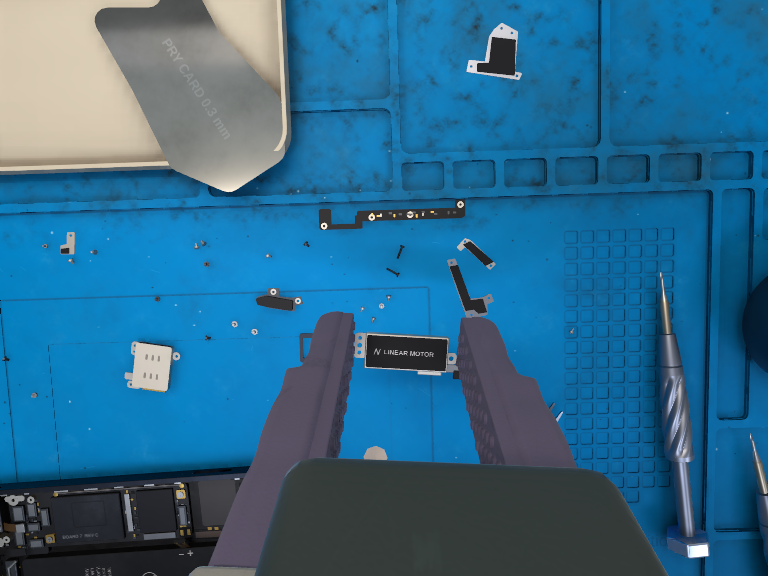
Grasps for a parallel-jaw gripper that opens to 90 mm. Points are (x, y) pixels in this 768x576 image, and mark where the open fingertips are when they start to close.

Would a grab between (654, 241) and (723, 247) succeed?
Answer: No

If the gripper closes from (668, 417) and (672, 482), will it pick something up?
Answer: No

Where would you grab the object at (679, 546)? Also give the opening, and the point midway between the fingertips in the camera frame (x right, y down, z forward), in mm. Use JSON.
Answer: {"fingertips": [[631, 413], [708, 408]], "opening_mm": 33, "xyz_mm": [122, 52, 220]}

